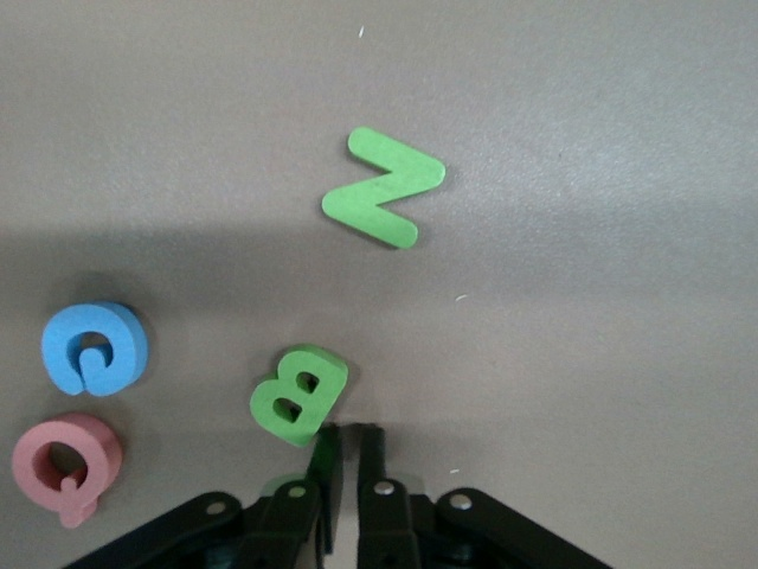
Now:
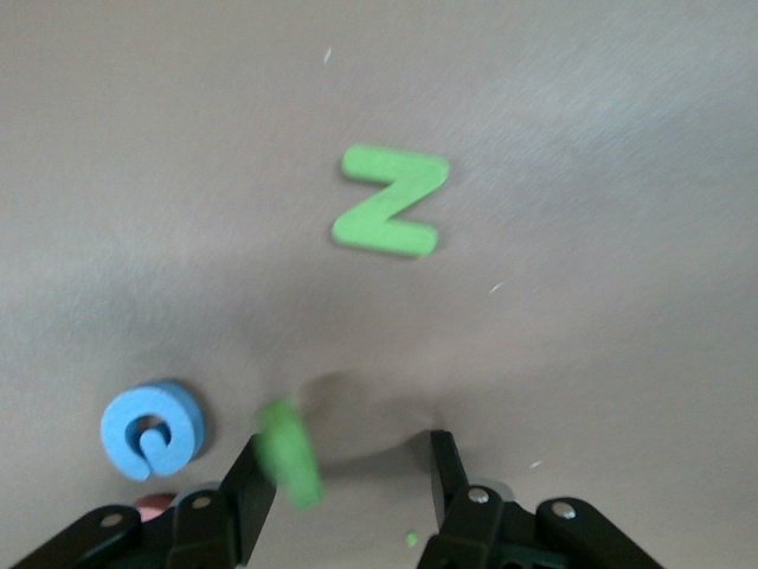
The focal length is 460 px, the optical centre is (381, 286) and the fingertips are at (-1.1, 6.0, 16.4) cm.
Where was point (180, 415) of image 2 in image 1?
[127, 341]
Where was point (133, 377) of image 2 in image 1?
[89, 292]
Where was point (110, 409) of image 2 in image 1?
[57, 318]
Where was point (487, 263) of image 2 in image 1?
[460, 271]
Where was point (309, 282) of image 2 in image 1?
[287, 245]
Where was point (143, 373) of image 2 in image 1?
[100, 291]
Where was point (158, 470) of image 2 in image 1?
[91, 389]
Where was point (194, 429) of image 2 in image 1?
[137, 358]
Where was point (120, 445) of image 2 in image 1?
[59, 356]
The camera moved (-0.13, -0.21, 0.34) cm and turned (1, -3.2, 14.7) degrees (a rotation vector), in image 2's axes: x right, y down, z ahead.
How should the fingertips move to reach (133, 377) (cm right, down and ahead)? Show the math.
In image 1: (89, 292)
Lens distortion: small
Corrected for the turn = (89, 292) rotated by (-1, 3.2, -14.7) degrees = (135, 368)
Shift in y = 368 - 377 = -9 px, too small to triangulate
Depth: about 15.5 cm
Right of the camera = (x - centre x) * depth / focal length = (133 - 381) * 15.5 / 460 = -8.4 cm
Down from the camera = (y - centre y) * depth / focal length = (377 - 286) * 15.5 / 460 = 3.1 cm
Offset = (right, down, depth) - fingertips = (-8.4, 3.1, 15.5) - (-1.1, 6.0, 16.4) = (-7.3, -2.9, -0.9) cm
Between the fingers? no
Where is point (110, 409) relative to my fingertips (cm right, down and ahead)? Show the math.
In image 1: (57, 318)
Lens distortion: small
Corrected for the turn = (57, 318) rotated by (-1, 3.2, -14.7) degrees = (112, 400)
Shift in y = 400 - 409 = -9 px, too small to triangulate
Depth: about 14.8 cm
Right of the camera = (x - centre x) * depth / focal length = (110 - 381) * 14.8 / 460 = -8.7 cm
Down from the camera = (y - centre y) * depth / focal length = (409 - 286) * 14.8 / 460 = 4.0 cm
Offset = (right, down, depth) - fingertips = (-8.7, 4.0, 14.8) - (-1.1, 6.0, 16.4) = (-7.6, -2.0, -1.6) cm
Between the fingers? no
